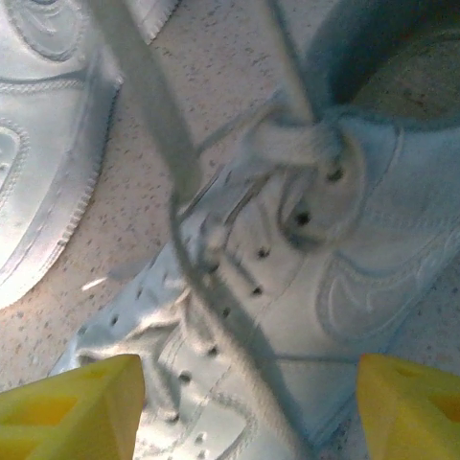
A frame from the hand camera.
[request] If the box drawn around the shoe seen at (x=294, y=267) is expanded until it covers the sneaker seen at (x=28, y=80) too, which vertical edge of the box stays where it was, the left or right one?
[reply] right
[request] Would the shoe lead if the shoe and the sneaker got reeled in toward the camera together?
[reply] yes
[request] Scanning the photo from its right edge to its left, does the centre come after or before the sneaker?
[reply] before
